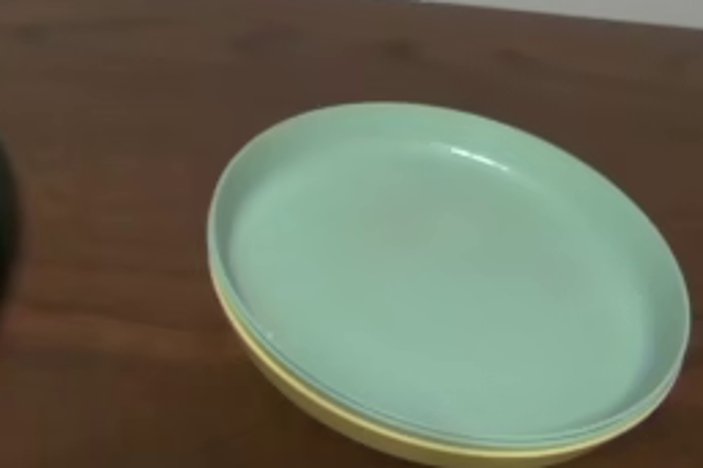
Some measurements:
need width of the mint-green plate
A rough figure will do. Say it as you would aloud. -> one hundred eighty-two millimetres
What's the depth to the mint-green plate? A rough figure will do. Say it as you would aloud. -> three hundred sixty-nine millimetres
